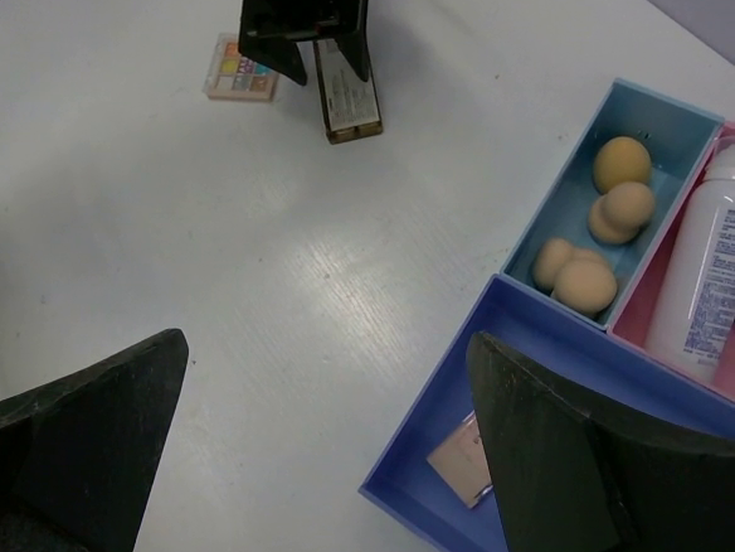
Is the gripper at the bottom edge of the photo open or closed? Wide open
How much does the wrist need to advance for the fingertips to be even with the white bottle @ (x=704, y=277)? ~12.0 centimeters
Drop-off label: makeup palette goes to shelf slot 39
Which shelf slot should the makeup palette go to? Slot 39
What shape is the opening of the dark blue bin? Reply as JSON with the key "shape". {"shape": "rectangular"}
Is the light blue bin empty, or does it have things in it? The light blue bin has several rounded tan objects in it.
